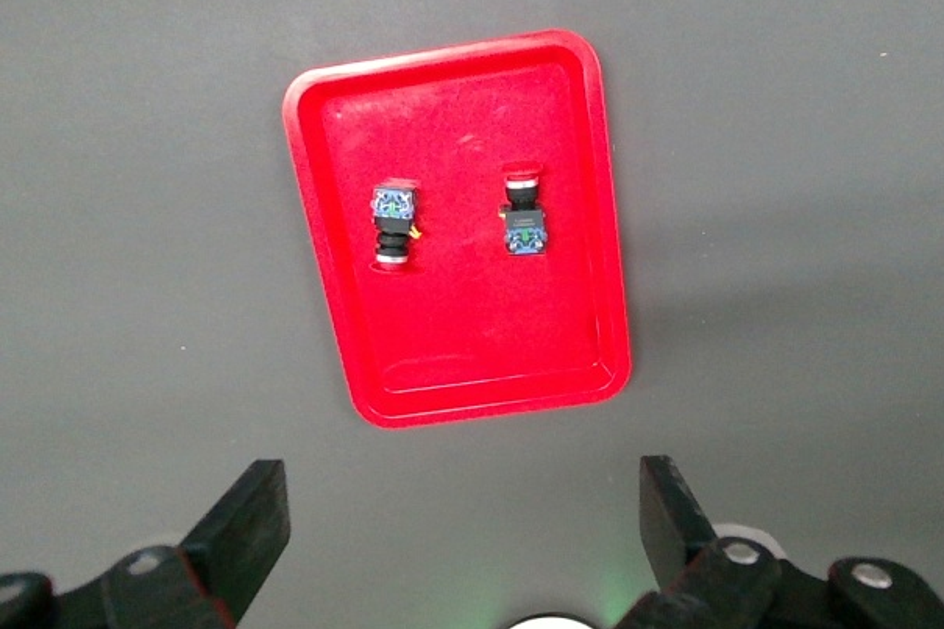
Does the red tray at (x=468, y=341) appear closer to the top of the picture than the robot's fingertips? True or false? true
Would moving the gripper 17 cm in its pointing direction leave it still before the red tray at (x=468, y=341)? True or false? true
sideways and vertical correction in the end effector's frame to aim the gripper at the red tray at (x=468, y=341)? left by 2.4 cm; down by 4.3 cm
